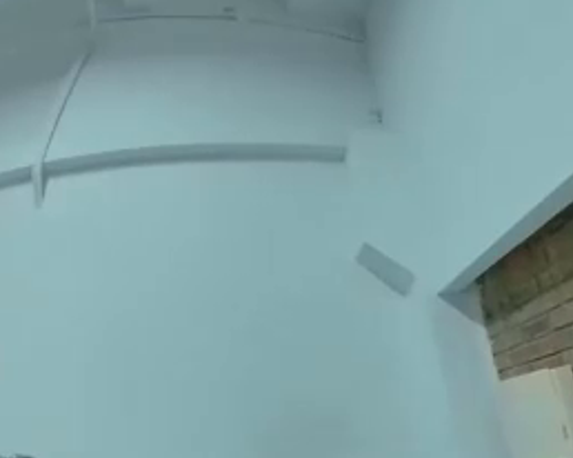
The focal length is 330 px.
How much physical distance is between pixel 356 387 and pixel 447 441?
34.1 cm

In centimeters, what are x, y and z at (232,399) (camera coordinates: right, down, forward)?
(-19.1, 48.7, 97.0)

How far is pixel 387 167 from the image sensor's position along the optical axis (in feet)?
4.410

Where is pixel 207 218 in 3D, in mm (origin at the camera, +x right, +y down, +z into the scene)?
(-282, -40, 1319)

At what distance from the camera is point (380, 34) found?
1631 mm

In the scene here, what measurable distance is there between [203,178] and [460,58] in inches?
38.74

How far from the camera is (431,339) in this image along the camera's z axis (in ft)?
3.071

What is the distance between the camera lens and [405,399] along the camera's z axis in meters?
0.929

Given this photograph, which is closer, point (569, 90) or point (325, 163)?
point (569, 90)

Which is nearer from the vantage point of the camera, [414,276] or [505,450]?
[505,450]

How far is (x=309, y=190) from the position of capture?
140.4 cm

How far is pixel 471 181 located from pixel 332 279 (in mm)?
577

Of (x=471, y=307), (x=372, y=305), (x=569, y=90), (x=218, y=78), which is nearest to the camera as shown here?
(x=569, y=90)

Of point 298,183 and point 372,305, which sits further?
point 298,183

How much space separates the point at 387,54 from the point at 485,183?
101.5cm

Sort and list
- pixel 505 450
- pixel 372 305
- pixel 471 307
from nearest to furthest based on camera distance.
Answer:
1. pixel 505 450
2. pixel 471 307
3. pixel 372 305

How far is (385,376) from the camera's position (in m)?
0.979

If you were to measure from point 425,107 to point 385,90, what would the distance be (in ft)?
1.496

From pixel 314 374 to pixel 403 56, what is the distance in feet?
4.170

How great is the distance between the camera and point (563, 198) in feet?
1.855

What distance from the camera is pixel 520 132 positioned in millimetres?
647

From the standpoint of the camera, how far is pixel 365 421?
90.6cm

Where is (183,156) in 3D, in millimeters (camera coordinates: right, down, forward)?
(-411, -289, 1466)
